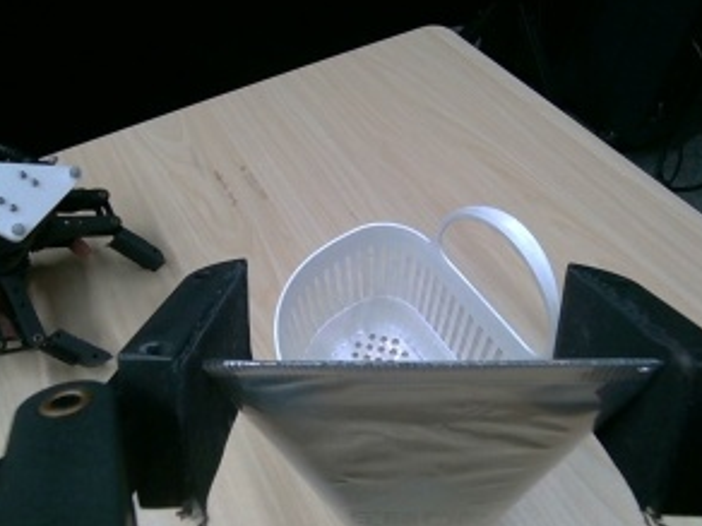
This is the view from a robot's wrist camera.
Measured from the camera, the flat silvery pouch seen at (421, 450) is 8.1 cm away.
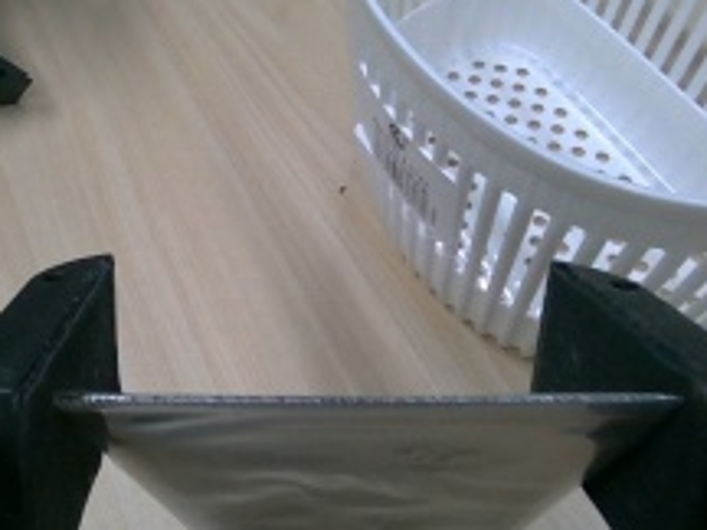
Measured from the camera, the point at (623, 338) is 8.7 cm away.
